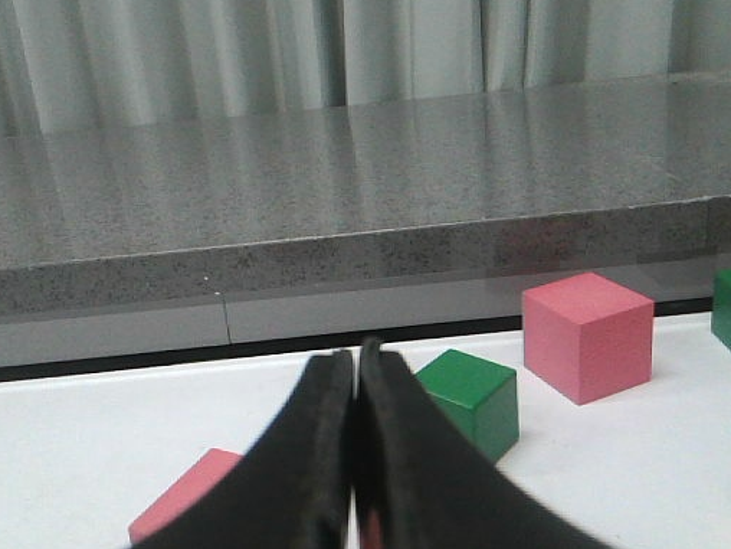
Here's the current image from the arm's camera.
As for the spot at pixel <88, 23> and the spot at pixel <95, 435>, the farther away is the spot at pixel <88, 23>.
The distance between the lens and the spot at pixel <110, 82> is 114.0 centimetres.
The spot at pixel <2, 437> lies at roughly 49.8 centimetres from the camera.
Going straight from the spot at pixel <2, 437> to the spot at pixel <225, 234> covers 21.0 centimetres.
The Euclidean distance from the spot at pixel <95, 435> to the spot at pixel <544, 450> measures 29.6 centimetres.
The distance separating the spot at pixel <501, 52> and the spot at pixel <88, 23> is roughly 65.9 centimetres.
